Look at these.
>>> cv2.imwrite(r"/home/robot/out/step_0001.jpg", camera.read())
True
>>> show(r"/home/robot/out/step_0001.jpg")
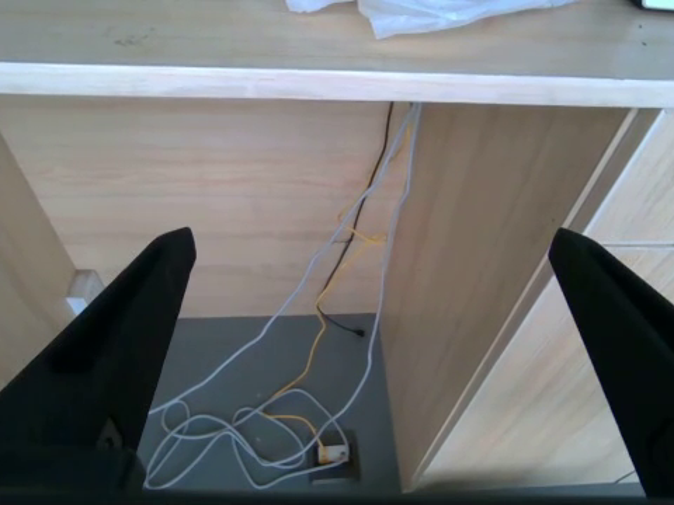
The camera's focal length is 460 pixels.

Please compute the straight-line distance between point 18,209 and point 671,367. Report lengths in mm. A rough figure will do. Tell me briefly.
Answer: Close to 1020 mm.
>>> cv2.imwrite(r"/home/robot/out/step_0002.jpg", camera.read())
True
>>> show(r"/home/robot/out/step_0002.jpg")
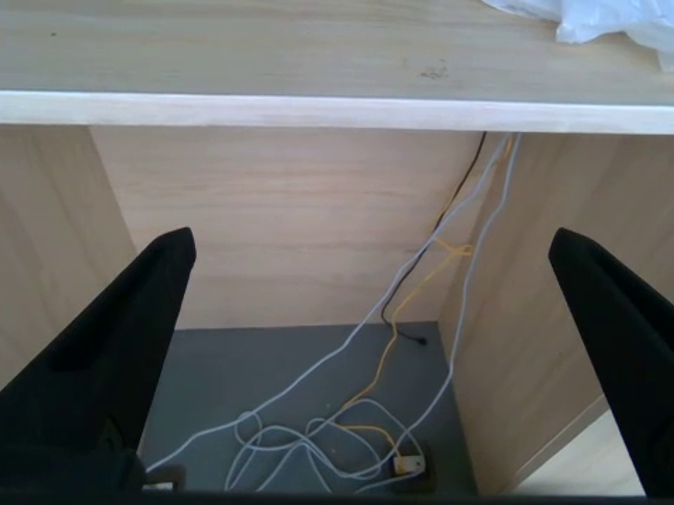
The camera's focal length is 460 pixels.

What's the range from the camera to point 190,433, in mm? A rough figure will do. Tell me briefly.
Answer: Point 190,433 sits about 1049 mm away.
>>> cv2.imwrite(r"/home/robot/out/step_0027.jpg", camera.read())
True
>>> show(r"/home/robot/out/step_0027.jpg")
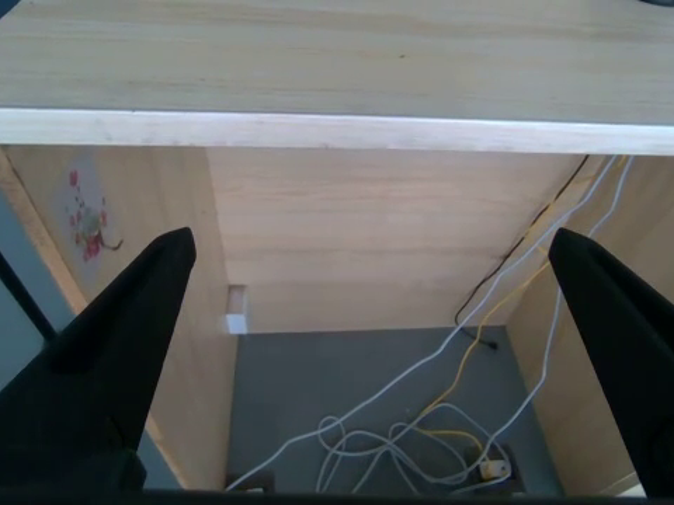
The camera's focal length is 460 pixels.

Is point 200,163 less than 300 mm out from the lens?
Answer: No.
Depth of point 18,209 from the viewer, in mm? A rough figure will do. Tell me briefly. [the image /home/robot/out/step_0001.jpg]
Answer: Looks like 866 mm.
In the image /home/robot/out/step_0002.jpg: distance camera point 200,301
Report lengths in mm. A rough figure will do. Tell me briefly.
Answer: I'd say 1128 mm.
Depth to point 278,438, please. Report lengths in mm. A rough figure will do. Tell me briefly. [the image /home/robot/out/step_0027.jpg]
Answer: 1035 mm or so.
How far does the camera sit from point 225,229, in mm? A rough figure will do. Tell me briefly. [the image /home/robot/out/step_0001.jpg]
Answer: Maybe 1019 mm.
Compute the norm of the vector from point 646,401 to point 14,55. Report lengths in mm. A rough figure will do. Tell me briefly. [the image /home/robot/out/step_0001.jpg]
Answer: It comes to 299 mm.
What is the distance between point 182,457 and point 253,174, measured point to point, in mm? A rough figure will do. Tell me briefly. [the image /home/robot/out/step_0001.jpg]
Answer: About 641 mm, straight-line.
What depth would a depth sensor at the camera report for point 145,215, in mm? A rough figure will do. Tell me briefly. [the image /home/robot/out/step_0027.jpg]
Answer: It's 454 mm away.
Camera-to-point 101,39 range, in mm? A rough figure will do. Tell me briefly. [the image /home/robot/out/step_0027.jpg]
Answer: Looks like 239 mm.
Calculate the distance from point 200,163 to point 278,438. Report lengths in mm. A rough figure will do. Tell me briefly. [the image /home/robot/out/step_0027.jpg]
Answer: 638 mm or so.
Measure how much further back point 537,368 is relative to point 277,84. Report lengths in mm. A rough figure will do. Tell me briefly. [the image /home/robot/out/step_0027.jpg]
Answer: 892 mm farther.
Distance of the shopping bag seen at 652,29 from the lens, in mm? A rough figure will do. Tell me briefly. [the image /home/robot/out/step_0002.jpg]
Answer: Roughly 267 mm from the viewpoint.
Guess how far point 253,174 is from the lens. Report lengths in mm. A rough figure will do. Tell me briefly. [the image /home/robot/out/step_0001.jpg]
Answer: 920 mm or so.
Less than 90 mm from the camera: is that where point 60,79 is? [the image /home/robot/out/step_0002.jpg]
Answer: No.
